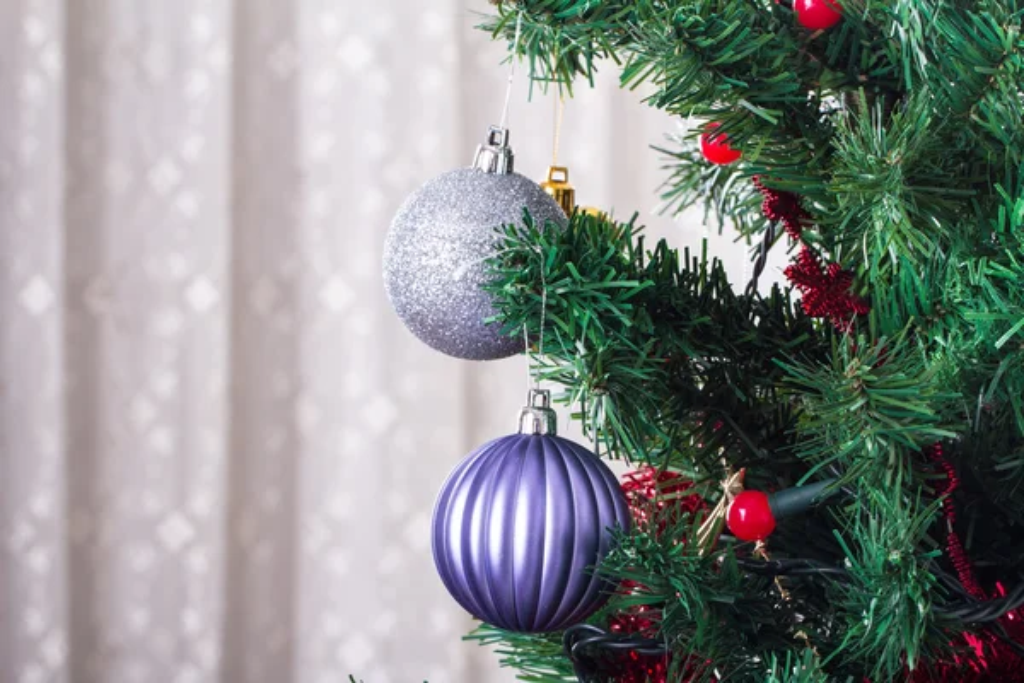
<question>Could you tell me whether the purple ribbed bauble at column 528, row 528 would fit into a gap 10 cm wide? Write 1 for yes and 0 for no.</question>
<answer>1</answer>
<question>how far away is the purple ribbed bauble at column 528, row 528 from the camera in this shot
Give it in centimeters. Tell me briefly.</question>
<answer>Close to 49.3 cm.</answer>
